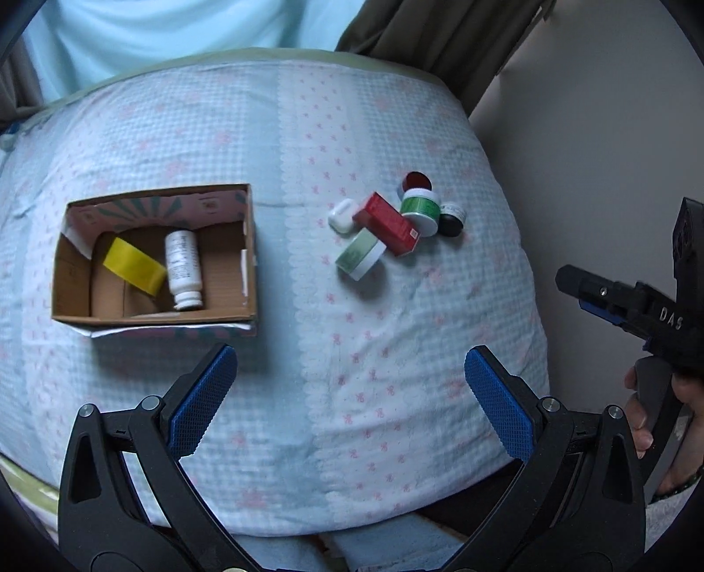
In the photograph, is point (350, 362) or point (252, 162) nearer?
point (350, 362)

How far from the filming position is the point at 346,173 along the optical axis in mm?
464

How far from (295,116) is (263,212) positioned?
22.7 centimetres

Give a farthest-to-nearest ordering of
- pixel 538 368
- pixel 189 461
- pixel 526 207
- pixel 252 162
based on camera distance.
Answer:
1. pixel 526 207
2. pixel 538 368
3. pixel 252 162
4. pixel 189 461

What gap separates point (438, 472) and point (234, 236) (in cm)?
50.9

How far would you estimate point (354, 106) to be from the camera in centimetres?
51.8

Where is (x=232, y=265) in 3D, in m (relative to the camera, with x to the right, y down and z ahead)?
(-0.174, -0.005, 0.368)

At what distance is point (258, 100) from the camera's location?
1.512 ft

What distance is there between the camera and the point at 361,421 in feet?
1.143

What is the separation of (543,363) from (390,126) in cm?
63.1

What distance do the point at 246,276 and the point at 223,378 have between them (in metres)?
0.209

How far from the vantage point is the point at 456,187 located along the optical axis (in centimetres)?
52.3

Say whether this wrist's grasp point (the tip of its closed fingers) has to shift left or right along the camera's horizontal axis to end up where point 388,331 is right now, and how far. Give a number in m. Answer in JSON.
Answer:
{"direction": "right", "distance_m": 0.056}

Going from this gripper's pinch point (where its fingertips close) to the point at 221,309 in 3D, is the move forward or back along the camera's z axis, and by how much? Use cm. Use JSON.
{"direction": "forward", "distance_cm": 18.0}

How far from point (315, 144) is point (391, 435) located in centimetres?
51.3

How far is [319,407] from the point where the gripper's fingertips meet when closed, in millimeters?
272

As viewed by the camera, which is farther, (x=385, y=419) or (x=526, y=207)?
(x=526, y=207)

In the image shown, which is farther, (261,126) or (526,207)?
(526,207)

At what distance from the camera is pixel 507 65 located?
56.5 centimetres

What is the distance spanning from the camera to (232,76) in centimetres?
46.1

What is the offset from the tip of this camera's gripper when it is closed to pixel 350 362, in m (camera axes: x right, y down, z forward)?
(-0.003, 0.101, 0.246)

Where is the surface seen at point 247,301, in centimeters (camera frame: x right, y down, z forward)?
(-11.6, 3.6, 28.2)

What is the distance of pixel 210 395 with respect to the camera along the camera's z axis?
0.083 m

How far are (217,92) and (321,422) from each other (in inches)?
25.91

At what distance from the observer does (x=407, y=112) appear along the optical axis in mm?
554

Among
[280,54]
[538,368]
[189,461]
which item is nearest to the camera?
[189,461]

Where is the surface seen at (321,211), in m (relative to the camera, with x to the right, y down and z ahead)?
(-0.050, -0.094, 0.434)
